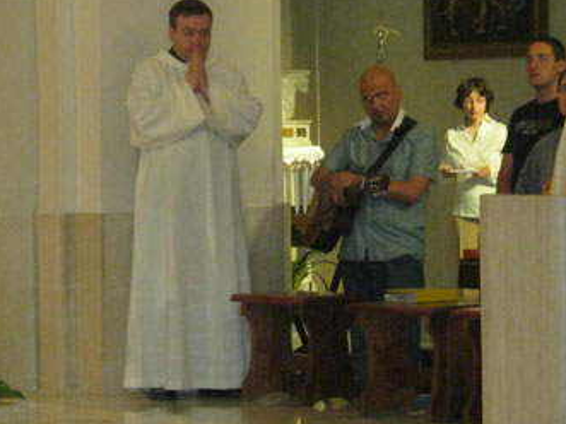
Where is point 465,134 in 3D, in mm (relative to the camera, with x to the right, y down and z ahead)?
(1204, -512, 13915)

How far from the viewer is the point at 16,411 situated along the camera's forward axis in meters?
8.50

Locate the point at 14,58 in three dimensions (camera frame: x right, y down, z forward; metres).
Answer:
(-1.33, -0.76, 10.42)

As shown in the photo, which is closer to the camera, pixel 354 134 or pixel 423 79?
pixel 354 134

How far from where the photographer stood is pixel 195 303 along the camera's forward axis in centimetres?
1001

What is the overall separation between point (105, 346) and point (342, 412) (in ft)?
4.68

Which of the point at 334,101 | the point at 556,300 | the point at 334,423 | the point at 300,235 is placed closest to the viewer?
the point at 556,300

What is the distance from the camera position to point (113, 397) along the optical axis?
400 inches

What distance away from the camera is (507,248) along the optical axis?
20.3 feet

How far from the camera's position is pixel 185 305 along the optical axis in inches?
393

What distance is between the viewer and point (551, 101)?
30.1ft

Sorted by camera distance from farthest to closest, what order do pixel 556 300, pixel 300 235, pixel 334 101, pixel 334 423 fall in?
pixel 334 101, pixel 300 235, pixel 334 423, pixel 556 300

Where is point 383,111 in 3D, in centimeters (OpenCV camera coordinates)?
(47, -46, 975)

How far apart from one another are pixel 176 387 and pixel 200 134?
120cm

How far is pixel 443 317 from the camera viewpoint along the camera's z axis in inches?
353

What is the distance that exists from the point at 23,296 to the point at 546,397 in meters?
4.82

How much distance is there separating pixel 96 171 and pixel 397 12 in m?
6.22

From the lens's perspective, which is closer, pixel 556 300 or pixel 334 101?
pixel 556 300

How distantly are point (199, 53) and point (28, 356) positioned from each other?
5.90 ft

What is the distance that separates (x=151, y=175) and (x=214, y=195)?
1.04ft

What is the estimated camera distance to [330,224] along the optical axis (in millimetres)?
9739

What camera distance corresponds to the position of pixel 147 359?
32.7ft

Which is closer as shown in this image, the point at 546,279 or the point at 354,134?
the point at 546,279
